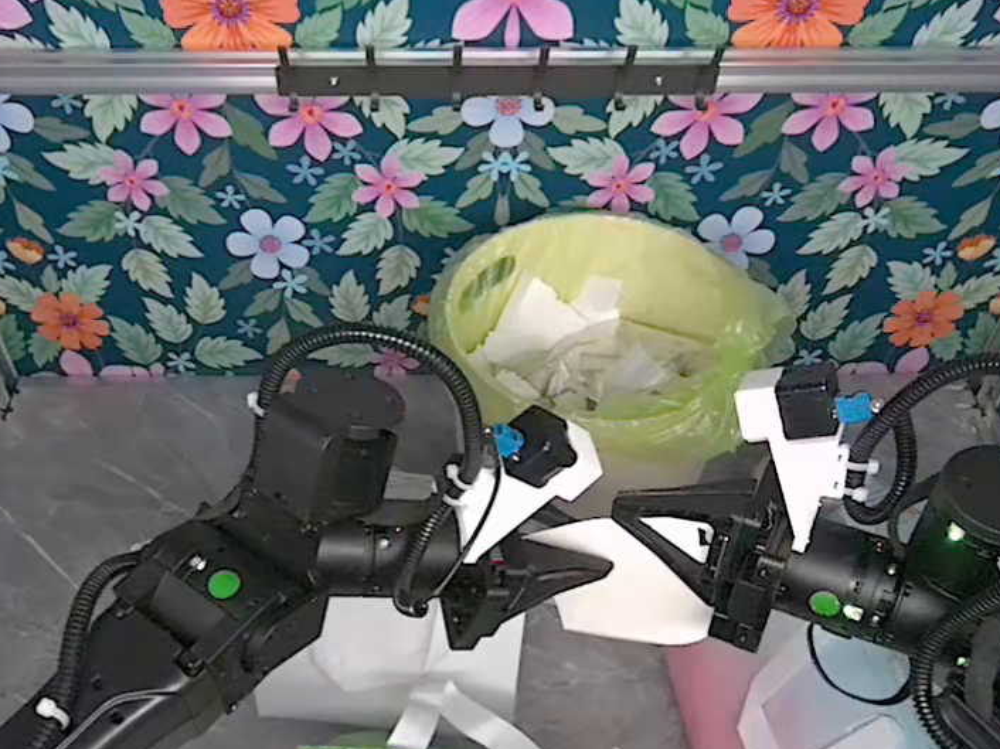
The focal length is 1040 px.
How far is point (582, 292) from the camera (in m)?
1.013
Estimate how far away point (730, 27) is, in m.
0.936
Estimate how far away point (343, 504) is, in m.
0.529
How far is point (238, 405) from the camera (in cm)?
121.8
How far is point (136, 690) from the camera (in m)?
0.464
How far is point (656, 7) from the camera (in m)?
0.920
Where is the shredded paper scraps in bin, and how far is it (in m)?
(585, 353), 1.023 m
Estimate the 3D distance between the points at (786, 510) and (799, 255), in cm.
69.0
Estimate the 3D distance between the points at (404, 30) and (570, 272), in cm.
26.5
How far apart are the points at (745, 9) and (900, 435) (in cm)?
54.0
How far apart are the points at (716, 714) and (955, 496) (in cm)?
45.3
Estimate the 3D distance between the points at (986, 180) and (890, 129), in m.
0.128
